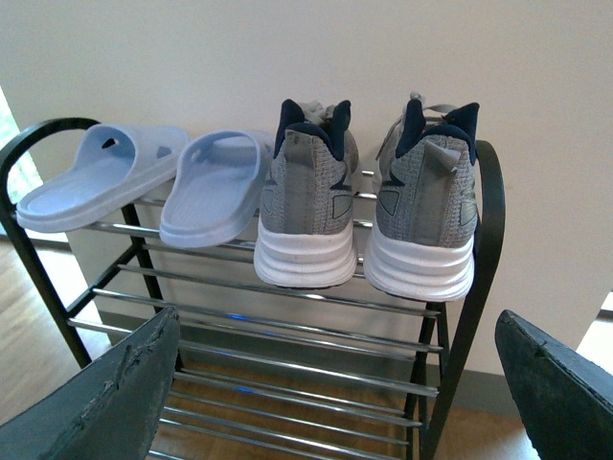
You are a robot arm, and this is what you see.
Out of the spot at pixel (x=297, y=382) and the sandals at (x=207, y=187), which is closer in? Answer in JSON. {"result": "sandals at (x=207, y=187)"}
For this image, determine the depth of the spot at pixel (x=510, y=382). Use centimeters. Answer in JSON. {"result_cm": 9.2}
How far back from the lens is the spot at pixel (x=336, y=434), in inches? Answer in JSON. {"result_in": 29.2}
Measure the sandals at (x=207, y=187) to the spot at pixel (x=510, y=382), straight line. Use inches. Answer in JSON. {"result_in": 13.8}
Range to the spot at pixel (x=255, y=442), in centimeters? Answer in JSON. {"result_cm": 71.9}
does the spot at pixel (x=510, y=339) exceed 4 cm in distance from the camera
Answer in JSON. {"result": true}
